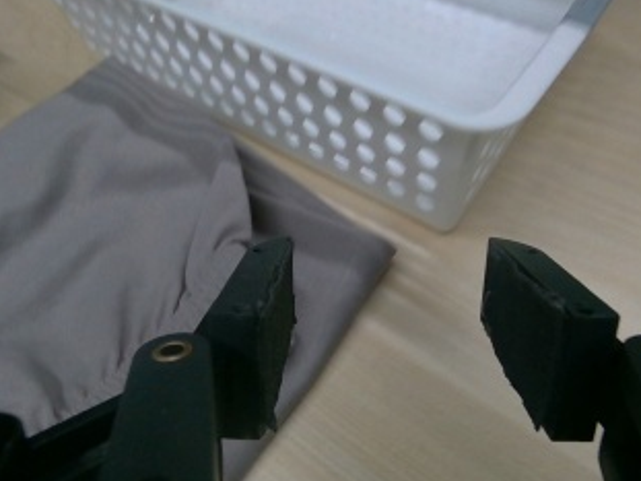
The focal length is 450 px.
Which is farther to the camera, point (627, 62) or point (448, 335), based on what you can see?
point (627, 62)

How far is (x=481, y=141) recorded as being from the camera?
0.484 ft

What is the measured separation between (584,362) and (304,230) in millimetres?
152

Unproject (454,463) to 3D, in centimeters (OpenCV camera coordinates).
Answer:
(5.1, 8.4, 16.4)

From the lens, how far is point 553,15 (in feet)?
0.905

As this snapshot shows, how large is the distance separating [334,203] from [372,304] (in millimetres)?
59

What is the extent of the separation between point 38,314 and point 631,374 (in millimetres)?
219

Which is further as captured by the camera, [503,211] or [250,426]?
[503,211]

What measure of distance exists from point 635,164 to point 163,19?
240 millimetres

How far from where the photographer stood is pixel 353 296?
19.3cm

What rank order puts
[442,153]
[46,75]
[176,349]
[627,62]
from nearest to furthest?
1. [176,349]
2. [442,153]
3. [627,62]
4. [46,75]

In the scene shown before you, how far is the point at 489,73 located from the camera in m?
0.262

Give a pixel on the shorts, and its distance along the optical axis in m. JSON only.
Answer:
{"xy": [66, 242], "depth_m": 0.223}

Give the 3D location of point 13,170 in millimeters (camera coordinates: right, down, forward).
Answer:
(-155, -36, 236)

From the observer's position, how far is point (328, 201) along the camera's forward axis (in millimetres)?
232

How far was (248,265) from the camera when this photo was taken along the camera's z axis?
3.51 inches

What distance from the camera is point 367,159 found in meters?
0.197

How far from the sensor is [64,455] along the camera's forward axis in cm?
6.2
